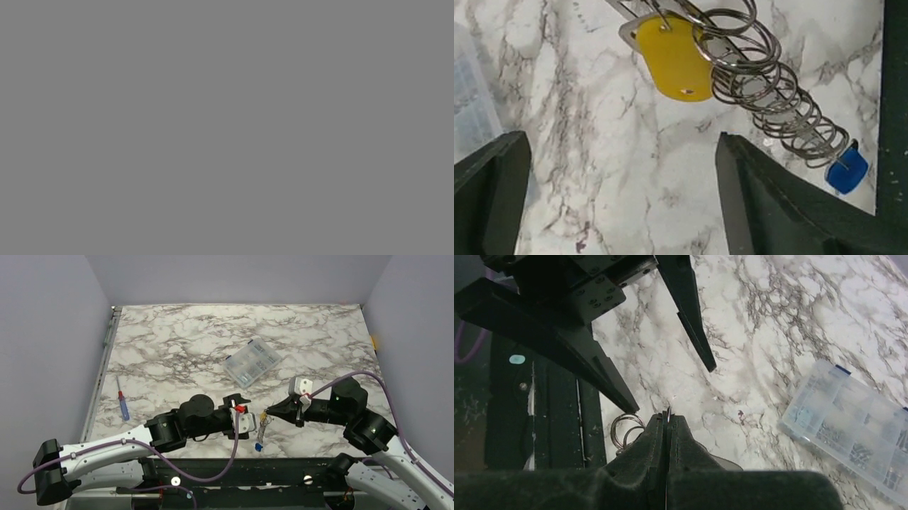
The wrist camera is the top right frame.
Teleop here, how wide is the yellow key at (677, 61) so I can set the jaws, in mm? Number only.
17
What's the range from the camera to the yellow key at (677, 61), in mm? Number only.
144
